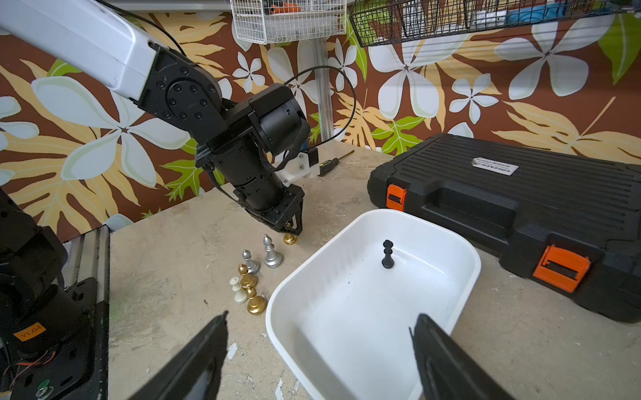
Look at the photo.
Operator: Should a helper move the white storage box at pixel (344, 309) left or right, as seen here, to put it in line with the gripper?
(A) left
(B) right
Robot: A
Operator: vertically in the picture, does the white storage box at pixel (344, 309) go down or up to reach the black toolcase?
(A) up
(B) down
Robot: A
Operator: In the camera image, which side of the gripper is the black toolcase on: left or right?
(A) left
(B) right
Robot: B
